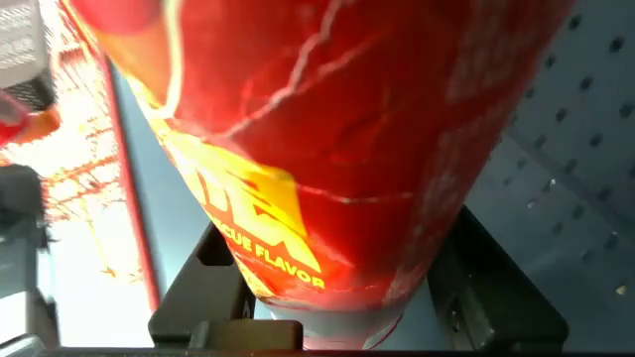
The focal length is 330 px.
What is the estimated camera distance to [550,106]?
0.207m

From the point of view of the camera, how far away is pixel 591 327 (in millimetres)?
243

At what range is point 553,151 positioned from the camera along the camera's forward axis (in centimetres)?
21.8

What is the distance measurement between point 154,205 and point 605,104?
0.352 metres

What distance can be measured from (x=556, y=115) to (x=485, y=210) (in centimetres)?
10.9

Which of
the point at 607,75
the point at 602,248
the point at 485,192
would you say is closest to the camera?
the point at 607,75

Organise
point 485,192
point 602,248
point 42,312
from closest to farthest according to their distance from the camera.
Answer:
point 602,248 → point 485,192 → point 42,312

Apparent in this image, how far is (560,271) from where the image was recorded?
0.253 m

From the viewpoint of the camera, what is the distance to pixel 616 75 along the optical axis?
0.558ft

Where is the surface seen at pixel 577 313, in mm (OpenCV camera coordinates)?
(200, 106, 250)

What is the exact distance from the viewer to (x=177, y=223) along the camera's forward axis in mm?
308

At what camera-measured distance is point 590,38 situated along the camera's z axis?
0.174m

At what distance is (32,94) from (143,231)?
16.32 inches

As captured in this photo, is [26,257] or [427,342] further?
[26,257]

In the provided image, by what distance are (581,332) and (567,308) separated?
0.71 inches

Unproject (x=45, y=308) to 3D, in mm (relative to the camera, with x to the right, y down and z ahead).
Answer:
(-306, 152, 372)

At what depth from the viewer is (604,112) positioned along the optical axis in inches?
7.16

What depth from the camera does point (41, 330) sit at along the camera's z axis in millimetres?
355

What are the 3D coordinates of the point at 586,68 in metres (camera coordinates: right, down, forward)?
(0.149, -0.058, 0.181)

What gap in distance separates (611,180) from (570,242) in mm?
63

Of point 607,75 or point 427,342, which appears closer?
point 607,75

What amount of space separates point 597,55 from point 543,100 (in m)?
0.039

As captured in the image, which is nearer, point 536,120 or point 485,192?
point 536,120
